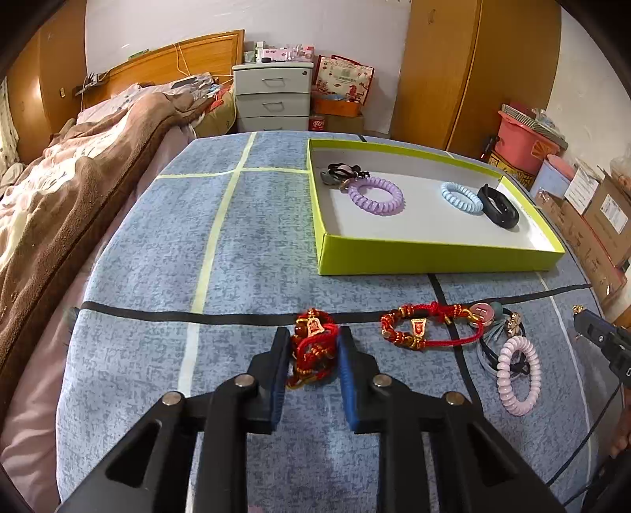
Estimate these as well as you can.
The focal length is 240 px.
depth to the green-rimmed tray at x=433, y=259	6 in.
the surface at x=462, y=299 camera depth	6 in.
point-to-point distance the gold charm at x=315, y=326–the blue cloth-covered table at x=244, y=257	3 in.
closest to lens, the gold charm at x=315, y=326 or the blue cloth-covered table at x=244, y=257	The gold charm.
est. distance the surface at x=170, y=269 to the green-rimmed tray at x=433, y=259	7 in.
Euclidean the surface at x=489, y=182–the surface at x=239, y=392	14 in.
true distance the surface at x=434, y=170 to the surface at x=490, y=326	8 in.
